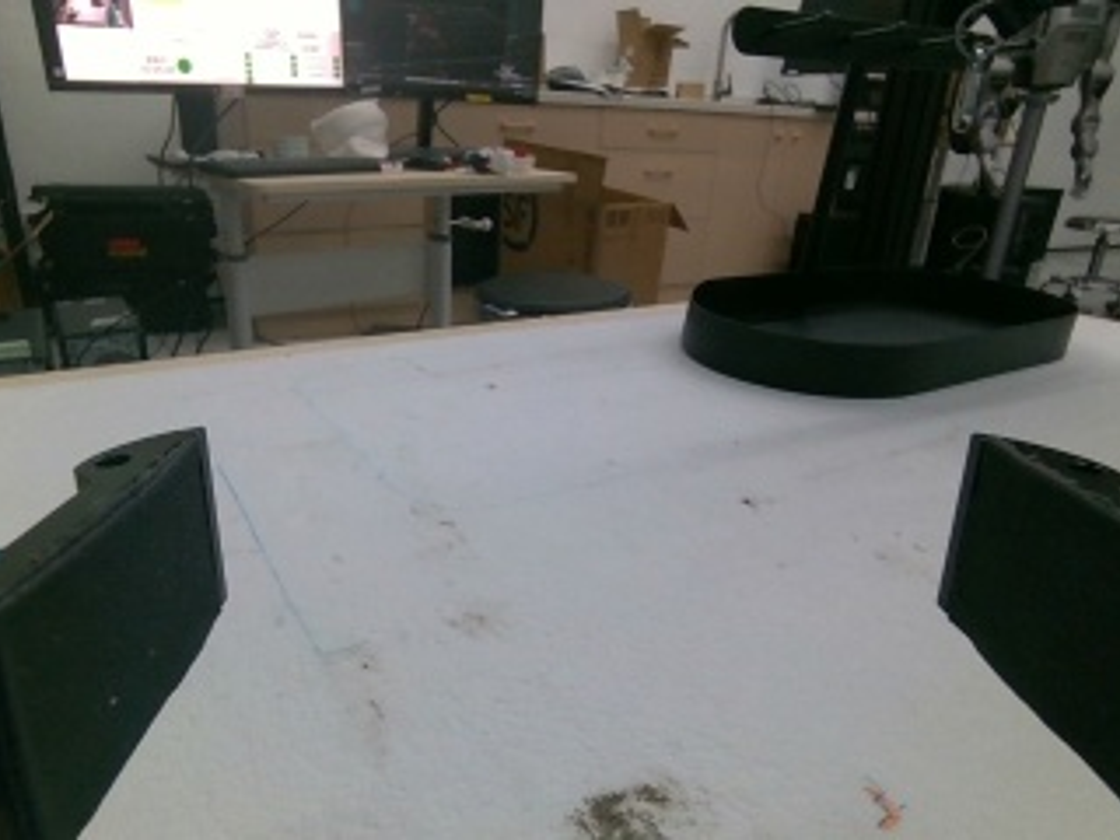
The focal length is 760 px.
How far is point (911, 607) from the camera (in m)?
0.237
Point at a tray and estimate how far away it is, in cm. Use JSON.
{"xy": [810, 355], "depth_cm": 40.5}
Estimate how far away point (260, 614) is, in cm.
21.6
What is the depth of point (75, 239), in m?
1.844
